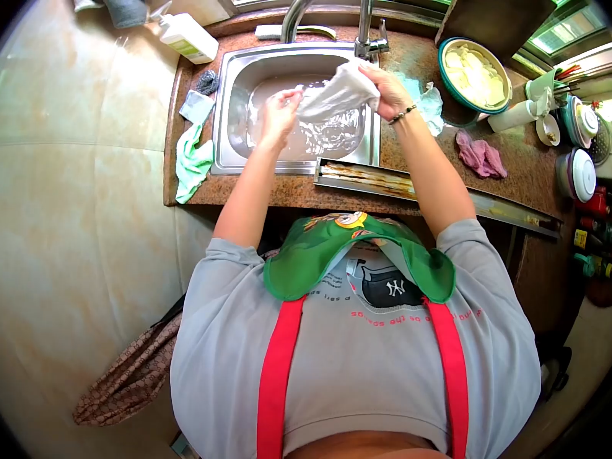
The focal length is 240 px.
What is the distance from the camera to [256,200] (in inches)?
14.99

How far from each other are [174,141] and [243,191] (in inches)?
15.21

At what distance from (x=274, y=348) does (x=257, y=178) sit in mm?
276

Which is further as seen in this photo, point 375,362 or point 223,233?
point 223,233

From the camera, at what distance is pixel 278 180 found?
0.583 metres

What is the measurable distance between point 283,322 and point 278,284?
63 mm

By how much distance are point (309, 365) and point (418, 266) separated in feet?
0.569

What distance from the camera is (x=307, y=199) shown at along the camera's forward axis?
22.81 inches

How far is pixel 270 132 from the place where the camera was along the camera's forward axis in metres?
0.374

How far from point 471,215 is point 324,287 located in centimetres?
26.1

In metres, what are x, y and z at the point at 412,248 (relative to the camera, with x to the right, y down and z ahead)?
(0.137, 0.024, 0.280)

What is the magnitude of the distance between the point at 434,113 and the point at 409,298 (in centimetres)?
49.6

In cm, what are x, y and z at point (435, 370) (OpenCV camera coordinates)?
(10.0, 10.9, 13.6)

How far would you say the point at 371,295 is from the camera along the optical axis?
242 mm

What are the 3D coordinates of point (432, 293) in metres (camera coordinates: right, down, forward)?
(0.128, 0.065, 0.207)

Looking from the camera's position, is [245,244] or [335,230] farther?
[335,230]

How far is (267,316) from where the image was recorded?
223mm

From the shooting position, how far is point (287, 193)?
1.924 ft

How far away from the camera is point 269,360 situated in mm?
168

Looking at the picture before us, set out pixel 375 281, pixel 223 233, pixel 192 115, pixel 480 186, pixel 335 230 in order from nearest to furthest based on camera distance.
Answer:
pixel 375 281 < pixel 223 233 < pixel 335 230 < pixel 480 186 < pixel 192 115

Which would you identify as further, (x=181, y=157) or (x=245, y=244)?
(x=181, y=157)

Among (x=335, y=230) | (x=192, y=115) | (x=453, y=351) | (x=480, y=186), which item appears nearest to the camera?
(x=453, y=351)

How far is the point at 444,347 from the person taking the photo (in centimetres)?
15.0
